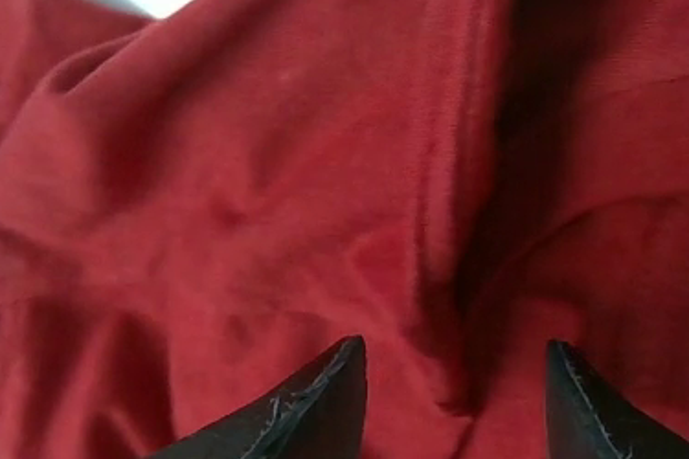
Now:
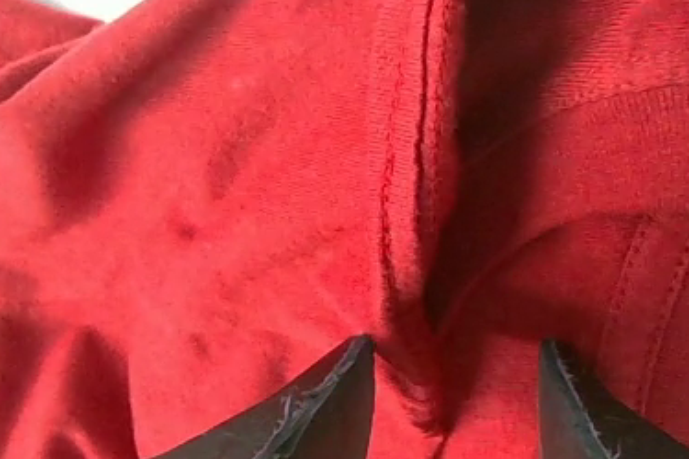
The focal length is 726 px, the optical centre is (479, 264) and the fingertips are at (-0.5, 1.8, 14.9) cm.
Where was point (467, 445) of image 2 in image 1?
[497, 424]
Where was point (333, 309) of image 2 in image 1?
[369, 292]
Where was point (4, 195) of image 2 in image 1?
[56, 184]
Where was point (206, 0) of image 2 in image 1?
out of view
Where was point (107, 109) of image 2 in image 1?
[159, 100]
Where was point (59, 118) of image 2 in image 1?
[113, 110]
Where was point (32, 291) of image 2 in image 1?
[77, 275]
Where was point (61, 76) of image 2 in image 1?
[117, 69]
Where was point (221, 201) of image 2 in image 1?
[265, 188]
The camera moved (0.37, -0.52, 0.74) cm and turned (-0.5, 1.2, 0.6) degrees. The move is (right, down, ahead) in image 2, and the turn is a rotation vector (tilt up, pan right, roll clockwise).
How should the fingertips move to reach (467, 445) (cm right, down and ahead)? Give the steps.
Same point in image 1: (497, 424)
Lens distortion: small
With the camera's turn undone = (497, 424) rotated by (0.5, -1.2, -0.6) degrees = (483, 417)
Shift in y = 417 - 445 = -28 px
Pixels from centre = 417 - 264 = 153 px
Depth = (focal length * move down - pixels from centre * move ahead) / shift = (726 * (-0.52) - 153 * 0.74) / (-28) = (-377.52 - 113.22) / (-28) = -490.74 / (-28) = 17.5 cm
Right of the camera = (x - centre x) * depth / focal length = (467 - 479) * 17.5 / 726 = -0.3 cm
Down from the camera = (y - centre y) * depth / focal length = (445 - 264) * 17.5 / 726 = 4.4 cm
From the fingertips = (right, down, depth) - fingertips = (-0.3, 4.4, 17.5) - (-0.5, 1.8, 14.9) = (0.2, 2.6, 2.6) cm
Between the fingers? no
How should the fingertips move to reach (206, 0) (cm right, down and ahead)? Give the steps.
Same point in image 1: out of view, so can't triangulate
Depth ≈ 14.6 cm
Right of the camera = (x - centre x) * depth / focal length = (206 - 479) * 14.6 / 726 = -5.5 cm
Down from the camera = (y - centre y) * depth / focal length = (0 - 264) * 14.6 / 726 = -5.3 cm
From the fingertips = (right, down, depth) - fingertips = (-5.5, -5.3, 14.6) - (-0.5, 1.8, 14.9) = (-5.0, -7.1, -0.3) cm
Between the fingers? no
